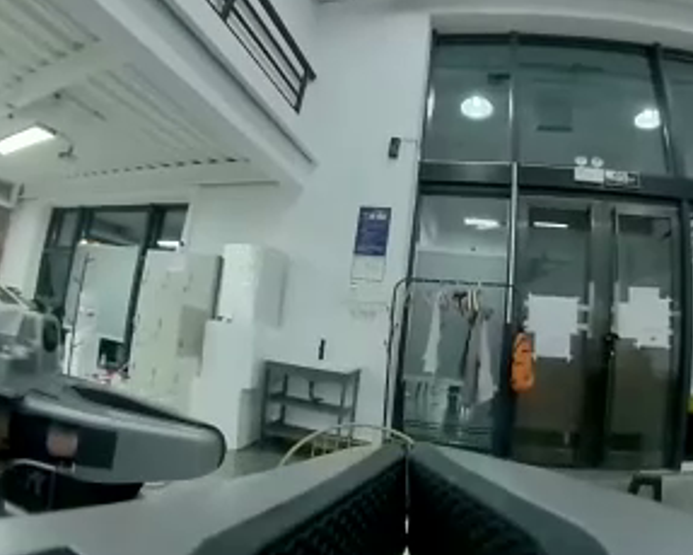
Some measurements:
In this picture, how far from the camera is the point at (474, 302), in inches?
100.9 in.
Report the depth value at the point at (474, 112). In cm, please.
332.4 cm from the camera.
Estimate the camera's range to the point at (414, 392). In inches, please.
Estimated at 119.5 in.
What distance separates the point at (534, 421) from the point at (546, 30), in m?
Estimated: 3.978 m.
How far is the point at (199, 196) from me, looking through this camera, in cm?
The point at (199, 196) sits about 382.9 cm away.
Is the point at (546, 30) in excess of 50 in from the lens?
Yep.
